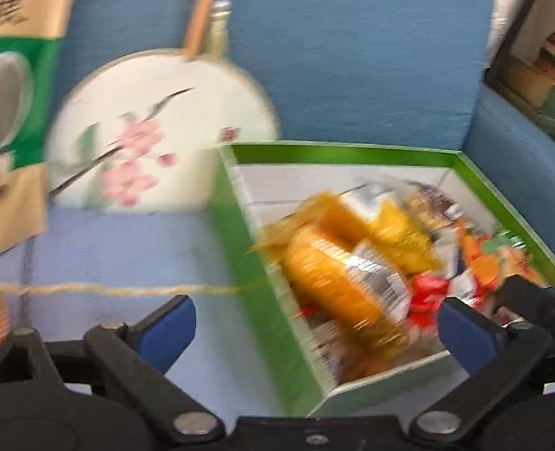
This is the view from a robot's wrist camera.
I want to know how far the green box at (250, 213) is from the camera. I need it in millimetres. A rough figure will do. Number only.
266

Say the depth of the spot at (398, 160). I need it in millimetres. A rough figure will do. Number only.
399

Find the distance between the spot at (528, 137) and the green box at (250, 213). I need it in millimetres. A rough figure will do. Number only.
337

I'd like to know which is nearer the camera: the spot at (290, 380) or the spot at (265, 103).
spot at (290, 380)

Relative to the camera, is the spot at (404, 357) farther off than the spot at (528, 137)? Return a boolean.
false

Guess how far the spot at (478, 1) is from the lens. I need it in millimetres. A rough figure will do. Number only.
372

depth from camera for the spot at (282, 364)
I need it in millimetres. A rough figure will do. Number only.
238

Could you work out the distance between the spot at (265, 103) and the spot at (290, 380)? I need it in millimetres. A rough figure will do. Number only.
217

